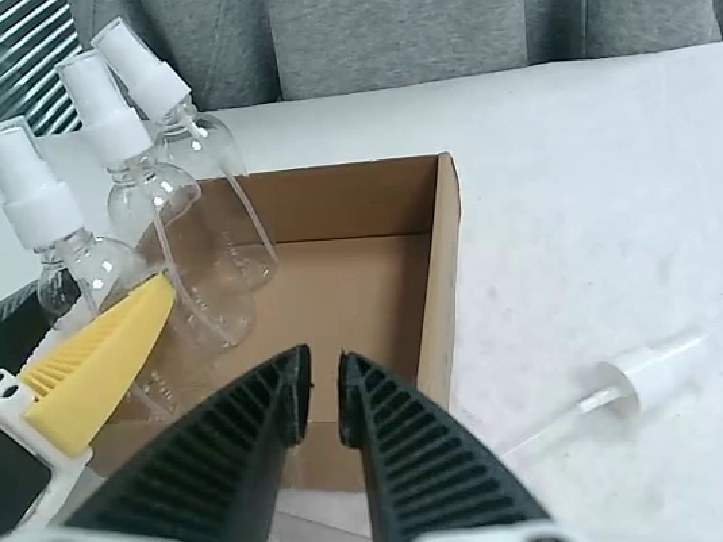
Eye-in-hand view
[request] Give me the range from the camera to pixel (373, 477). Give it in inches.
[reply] 3.9 inches from the camera.
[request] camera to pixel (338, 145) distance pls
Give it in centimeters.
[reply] That's 45.6 centimeters.
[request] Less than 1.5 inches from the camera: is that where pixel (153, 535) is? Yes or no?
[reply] no
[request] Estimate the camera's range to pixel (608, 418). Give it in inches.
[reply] 10.1 inches.
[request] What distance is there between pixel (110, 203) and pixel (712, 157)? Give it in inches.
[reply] That's roughly 13.1 inches.
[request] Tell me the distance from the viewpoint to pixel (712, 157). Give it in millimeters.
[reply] 365 millimeters, roughly.
